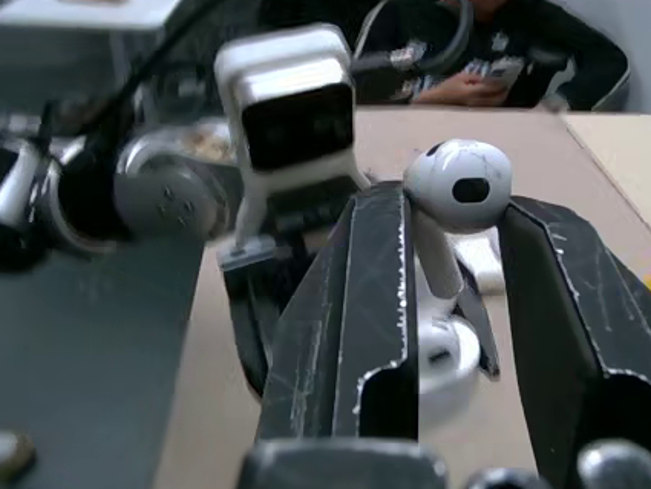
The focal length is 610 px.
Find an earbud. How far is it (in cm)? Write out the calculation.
Position in the image: (458, 181)
Edge pixels: (405, 186), (510, 186)
Span in pixels = 510 - 405 = 105 px
Actual span ~ 1.7 cm
Distance = focal length * actual span / span in pixels = 610 * 1.7 / 105 = 9.9 cm
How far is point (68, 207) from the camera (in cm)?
33.0
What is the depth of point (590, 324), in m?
0.06
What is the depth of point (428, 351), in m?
0.17
